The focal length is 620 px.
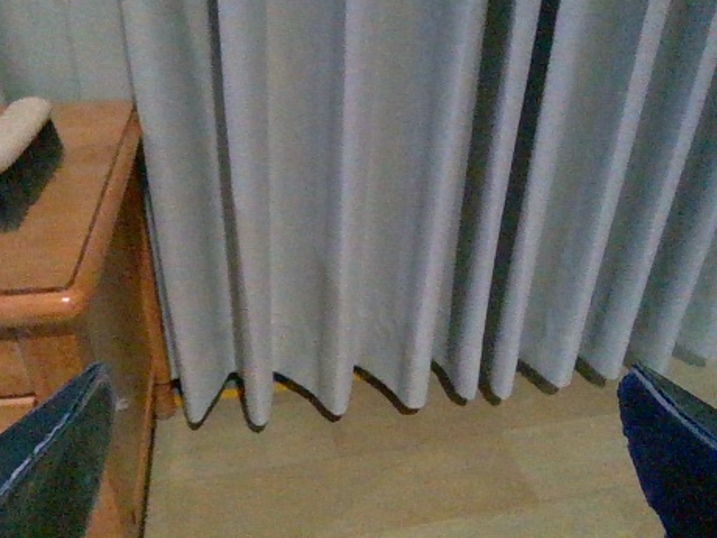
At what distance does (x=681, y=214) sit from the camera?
95.7 centimetres

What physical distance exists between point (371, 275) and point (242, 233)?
8.58 inches

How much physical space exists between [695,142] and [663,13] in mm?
248

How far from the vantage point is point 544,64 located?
0.773 m

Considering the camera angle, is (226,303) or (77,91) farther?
(226,303)

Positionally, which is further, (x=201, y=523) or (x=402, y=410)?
(x=402, y=410)

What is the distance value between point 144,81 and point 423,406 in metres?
0.670

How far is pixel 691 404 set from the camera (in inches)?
3.60

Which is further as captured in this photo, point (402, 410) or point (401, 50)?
point (402, 410)

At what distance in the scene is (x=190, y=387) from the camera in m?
0.921

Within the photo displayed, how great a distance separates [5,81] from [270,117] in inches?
12.49

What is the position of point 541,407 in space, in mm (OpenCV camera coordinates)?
(302, 230, 1062)

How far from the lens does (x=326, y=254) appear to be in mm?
856

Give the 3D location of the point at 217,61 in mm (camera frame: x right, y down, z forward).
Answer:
(-166, -244, 712)

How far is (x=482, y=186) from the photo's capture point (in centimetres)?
83.0

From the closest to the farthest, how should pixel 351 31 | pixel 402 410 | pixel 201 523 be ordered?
pixel 351 31 < pixel 201 523 < pixel 402 410

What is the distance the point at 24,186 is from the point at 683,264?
0.913m

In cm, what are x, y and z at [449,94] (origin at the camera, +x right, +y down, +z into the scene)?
(10.7, -20.7, 73.9)

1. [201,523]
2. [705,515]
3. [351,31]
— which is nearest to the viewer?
[705,515]

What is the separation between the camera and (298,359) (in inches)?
38.69

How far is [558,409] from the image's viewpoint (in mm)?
1062

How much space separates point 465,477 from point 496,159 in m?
0.465

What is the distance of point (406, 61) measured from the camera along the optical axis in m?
0.758
